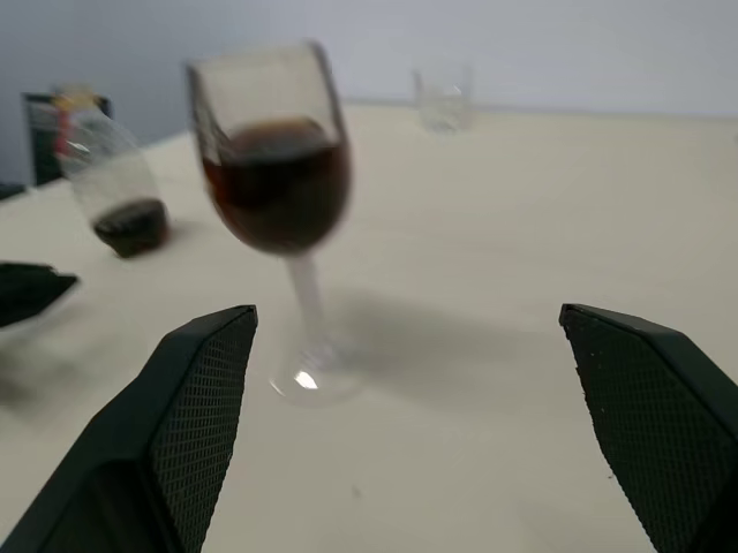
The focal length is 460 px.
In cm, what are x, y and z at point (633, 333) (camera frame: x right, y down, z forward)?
(4.7, 1.0, 7.7)

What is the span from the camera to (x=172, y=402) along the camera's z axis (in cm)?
6.2

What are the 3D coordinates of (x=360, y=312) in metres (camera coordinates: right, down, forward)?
(-0.001, 0.025, 0.313)

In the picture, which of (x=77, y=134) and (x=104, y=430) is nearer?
(x=104, y=430)

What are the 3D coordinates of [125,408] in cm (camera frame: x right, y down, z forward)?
(-3.2, 1.8, 6.1)

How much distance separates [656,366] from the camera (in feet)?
0.23

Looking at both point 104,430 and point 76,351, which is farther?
point 76,351

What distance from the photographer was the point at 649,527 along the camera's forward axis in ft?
0.23

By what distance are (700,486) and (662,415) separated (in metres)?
0.01

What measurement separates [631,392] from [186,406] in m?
0.07

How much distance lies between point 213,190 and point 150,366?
0.15 meters

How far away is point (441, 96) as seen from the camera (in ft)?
2.00

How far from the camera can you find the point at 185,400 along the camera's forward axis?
0.212 feet

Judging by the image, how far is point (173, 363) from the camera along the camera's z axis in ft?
0.23

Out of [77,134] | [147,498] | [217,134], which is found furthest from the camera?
[77,134]

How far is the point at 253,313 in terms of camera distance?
0.331 ft

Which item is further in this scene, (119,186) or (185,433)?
(119,186)

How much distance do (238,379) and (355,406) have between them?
0.17 m

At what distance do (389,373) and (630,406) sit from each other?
7.62 inches

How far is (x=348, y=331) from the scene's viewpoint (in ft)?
0.98

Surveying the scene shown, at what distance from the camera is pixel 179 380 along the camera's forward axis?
6.5cm

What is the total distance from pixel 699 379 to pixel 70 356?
355mm

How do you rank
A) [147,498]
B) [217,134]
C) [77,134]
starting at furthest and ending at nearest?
[77,134] → [217,134] → [147,498]
